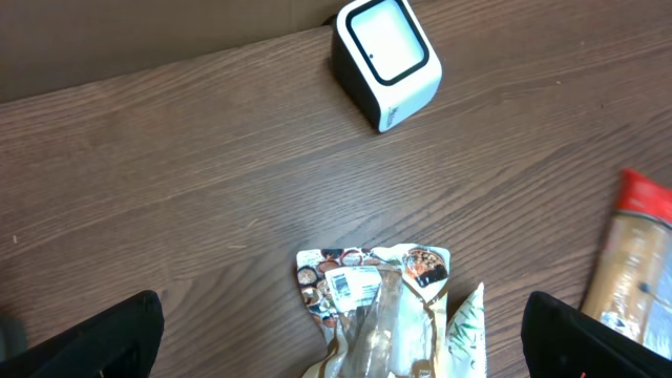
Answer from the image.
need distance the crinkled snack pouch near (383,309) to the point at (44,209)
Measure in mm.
~358 mm.
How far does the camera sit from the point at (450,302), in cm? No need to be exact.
~36 cm.
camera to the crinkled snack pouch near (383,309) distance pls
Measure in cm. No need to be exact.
~31 cm.
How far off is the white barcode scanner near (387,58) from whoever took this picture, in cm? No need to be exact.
~35 cm.
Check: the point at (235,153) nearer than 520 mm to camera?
Yes.
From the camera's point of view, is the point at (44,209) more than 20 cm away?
Yes.
